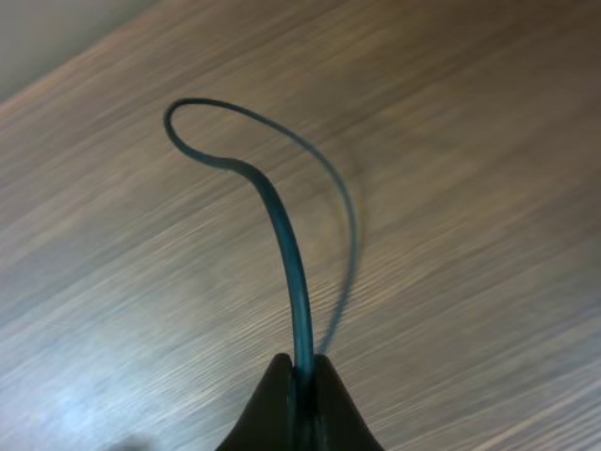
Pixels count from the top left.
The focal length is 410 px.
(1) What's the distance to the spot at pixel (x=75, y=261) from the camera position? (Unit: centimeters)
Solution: From the lens, the spot at pixel (x=75, y=261) is about 38 cm away.
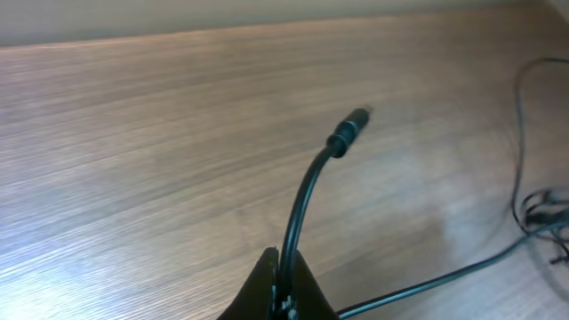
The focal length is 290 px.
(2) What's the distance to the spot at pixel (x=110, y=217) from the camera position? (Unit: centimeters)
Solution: From the lens, the spot at pixel (x=110, y=217) is about 31 cm away.
